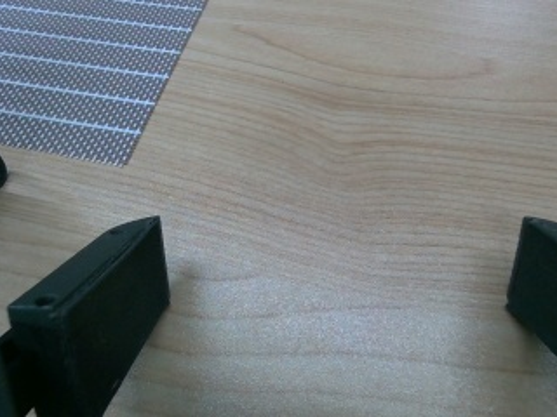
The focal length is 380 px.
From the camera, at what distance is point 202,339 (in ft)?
0.321

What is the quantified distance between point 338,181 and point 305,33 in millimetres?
67

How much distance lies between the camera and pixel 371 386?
0.295 ft

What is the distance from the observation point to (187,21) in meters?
0.151

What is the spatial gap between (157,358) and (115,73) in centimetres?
10.1

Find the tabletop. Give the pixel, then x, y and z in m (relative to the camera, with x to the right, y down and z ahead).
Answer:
[390,131], at (0.037, -0.026, 0.122)

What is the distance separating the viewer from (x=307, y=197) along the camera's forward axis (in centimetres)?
11.4

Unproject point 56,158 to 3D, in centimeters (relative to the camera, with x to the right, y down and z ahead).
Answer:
(-7.1, -1.6, 12.7)

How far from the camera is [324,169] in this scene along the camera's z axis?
11.8 cm

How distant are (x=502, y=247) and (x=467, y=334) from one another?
2.8 cm

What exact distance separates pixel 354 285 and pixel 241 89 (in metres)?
0.079

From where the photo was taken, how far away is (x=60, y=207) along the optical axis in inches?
4.67

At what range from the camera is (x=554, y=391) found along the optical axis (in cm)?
8.6

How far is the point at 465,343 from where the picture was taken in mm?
92

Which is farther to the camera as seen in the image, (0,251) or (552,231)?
(0,251)

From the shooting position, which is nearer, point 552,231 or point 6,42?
point 552,231

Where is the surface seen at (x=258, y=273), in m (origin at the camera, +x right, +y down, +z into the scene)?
(-0.005, 0.018, 0.105)

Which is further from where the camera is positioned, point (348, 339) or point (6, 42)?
point (6, 42)
